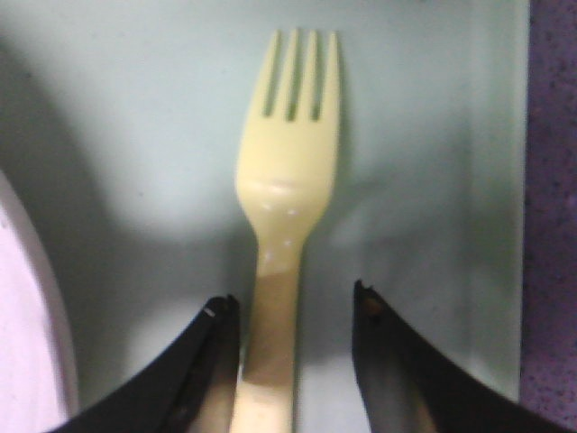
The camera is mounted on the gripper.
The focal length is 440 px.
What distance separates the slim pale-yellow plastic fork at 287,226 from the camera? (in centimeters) The depth is 12.0 cm.
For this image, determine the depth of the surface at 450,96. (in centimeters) Roughly 11.9 cm.
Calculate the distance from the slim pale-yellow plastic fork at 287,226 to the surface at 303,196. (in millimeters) The distance is about 9 mm.
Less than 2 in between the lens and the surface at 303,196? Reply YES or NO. NO
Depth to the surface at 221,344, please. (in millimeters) It's roughly 94 mm from the lens.
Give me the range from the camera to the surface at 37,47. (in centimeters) Somewhere near 11.9 cm.
